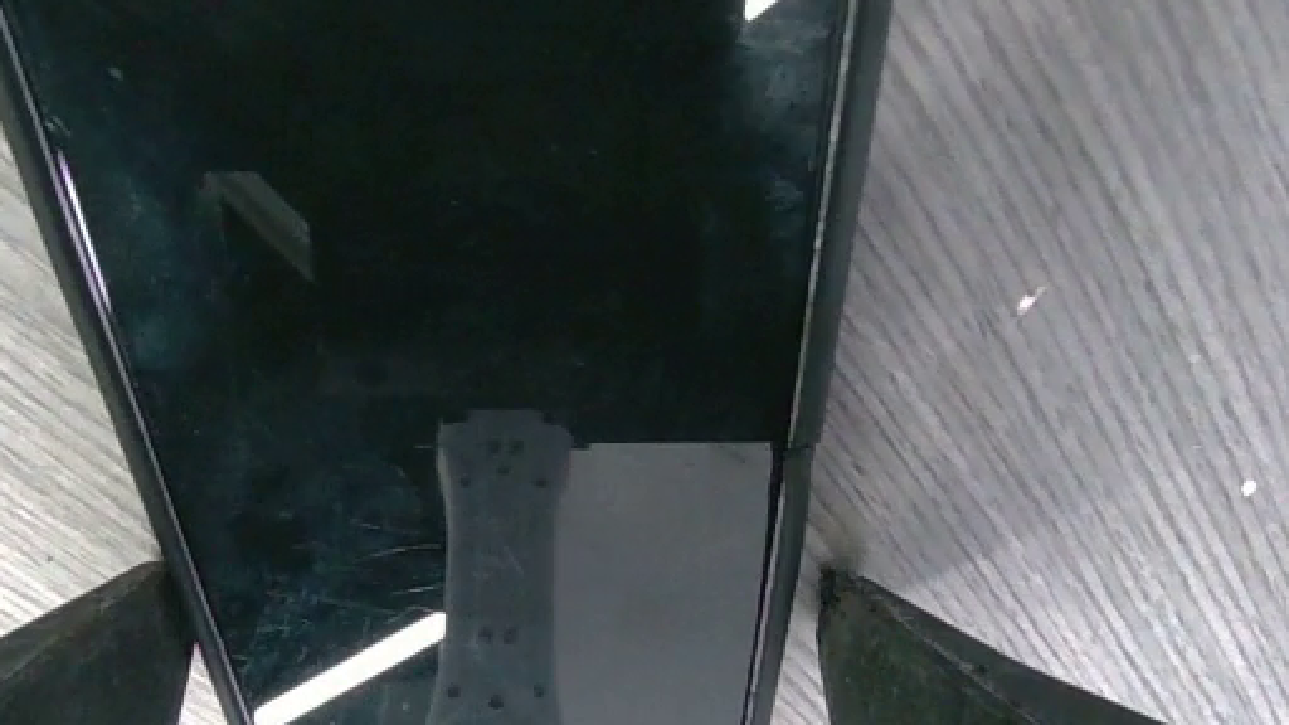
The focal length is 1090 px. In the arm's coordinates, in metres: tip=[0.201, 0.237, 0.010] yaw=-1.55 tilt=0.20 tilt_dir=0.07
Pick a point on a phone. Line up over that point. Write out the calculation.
Phone: at (436, 104)
Where the gripper would land: (497, 589)
Offset right in the picture ≈ -0.004 m
Offset up in the picture ≈ 0.073 m
Picture right, in the arm's axes = (cos(yaw), sin(yaw)) = (cos(-1.55), sin(-1.55)) = (0.021, -1.000)
Picture up, in the arm's axes = (-sin(yaw), cos(yaw)) = (1.000, 0.021)
Move = offset right * picture right + offset up * picture up = -0.004 * (0.021, -1.000) + 0.073 * (1.000, 0.021) = (0.073, 0.006) m
New position = tip + move = (0.201, 0.237) + (0.073, 0.006) = (0.274, 0.243) m
Length of the move = sqrt(0.073^2 + 0.006^2) = 0.073 m
Lined up before moving (within 0.02 m)? 0.073 >= 0.02, so no
